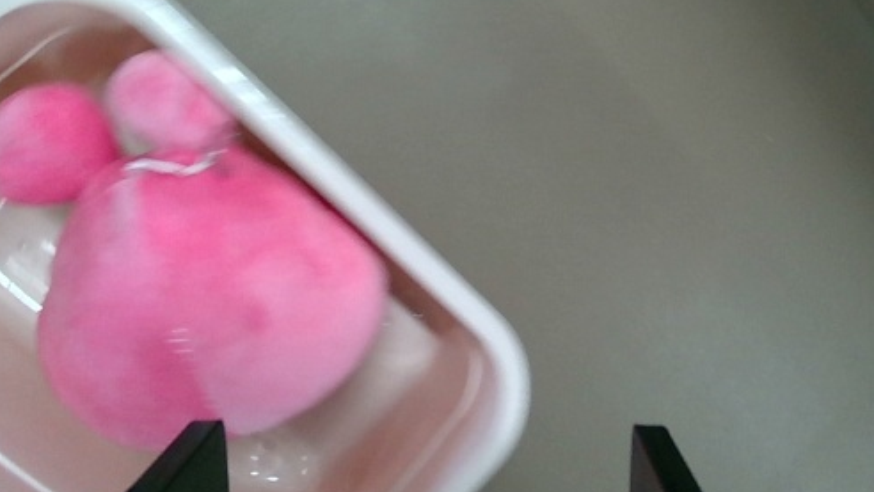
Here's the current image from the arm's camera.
Work out how far the toy near (x=215, y=295) is from the camera's viewpoint.
A: 19.6 cm
B: 53.8 cm
C: 32.4 cm
C
Tell me the width of the toy near (x=215, y=295) in the real world.
A: 13.4 cm
B: 22.5 cm
A
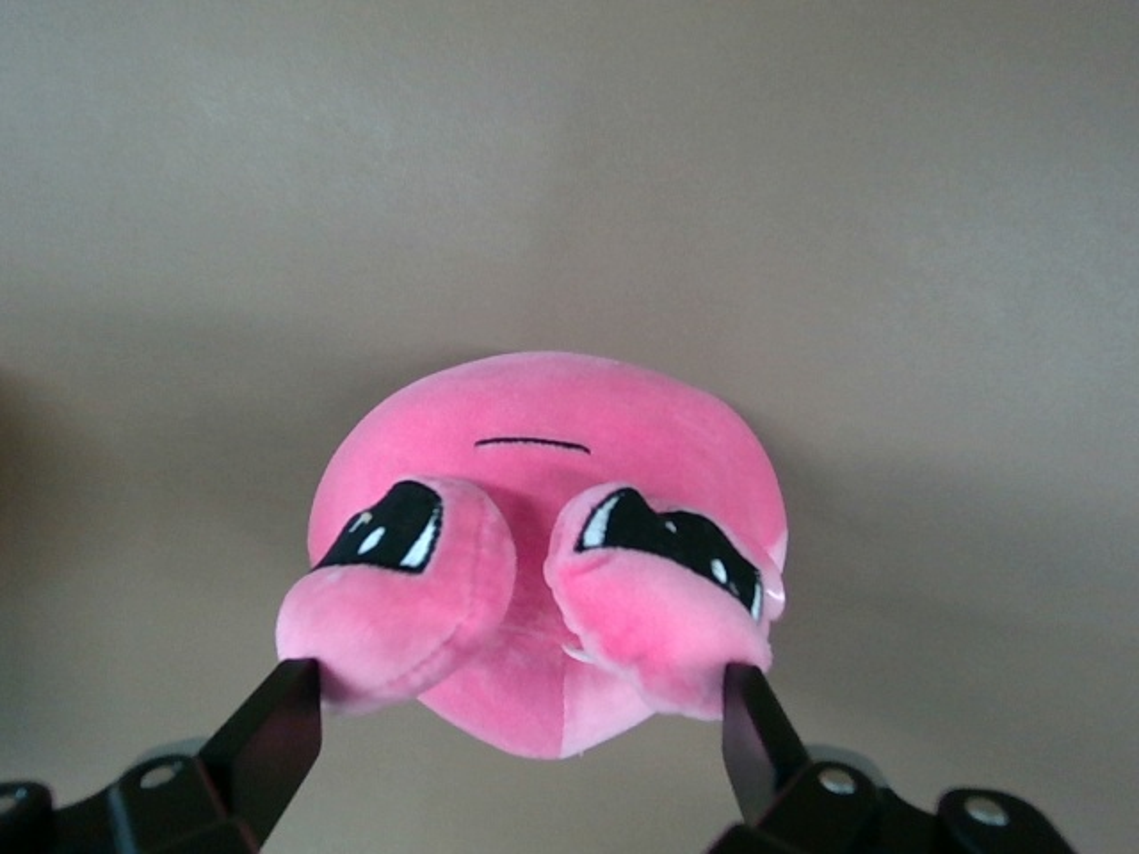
Work out how far the toy near (x=595, y=561) is from the camera's viewpoint.
A: 14.3 cm
B: 21.4 cm
C: 32.1 cm
A
